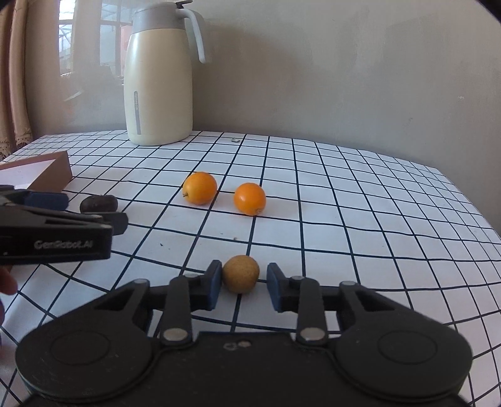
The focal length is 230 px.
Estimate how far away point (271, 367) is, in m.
0.046
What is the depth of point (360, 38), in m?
0.328
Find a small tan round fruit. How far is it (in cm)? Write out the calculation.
Pixel: (240, 274)
Opposite edges: (240, 294), (242, 254)
Size in pixels = √((242 - 240)² + (294 - 254)²) = 40 px
True size ≈ 2.5 cm
Depth = focal length × true size / size in pixels = 230 × 2.5 / 40 = 14.4 cm
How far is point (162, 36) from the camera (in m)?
0.285
